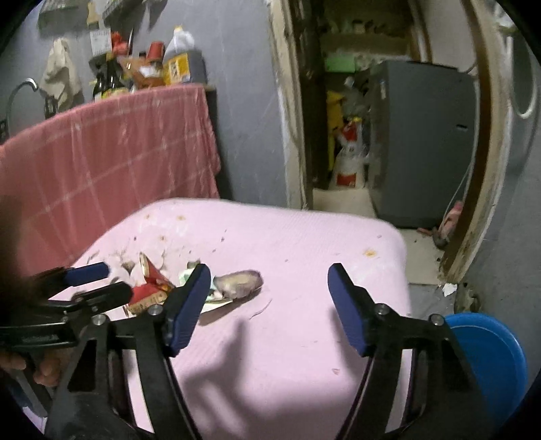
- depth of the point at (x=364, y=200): 50.6 inches
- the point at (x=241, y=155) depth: 26.3 inches
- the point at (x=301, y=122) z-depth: 22.9 inches
